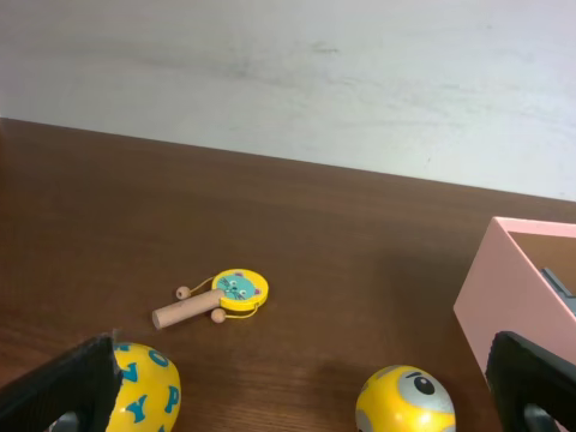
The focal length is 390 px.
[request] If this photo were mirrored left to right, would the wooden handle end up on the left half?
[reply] No.
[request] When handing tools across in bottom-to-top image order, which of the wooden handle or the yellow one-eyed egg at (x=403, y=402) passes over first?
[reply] The yellow one-eyed egg.
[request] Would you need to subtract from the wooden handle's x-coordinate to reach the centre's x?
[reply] No.
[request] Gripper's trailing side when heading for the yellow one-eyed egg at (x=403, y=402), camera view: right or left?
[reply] Left.
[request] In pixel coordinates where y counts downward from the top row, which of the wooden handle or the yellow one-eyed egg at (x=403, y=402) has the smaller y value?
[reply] The wooden handle.
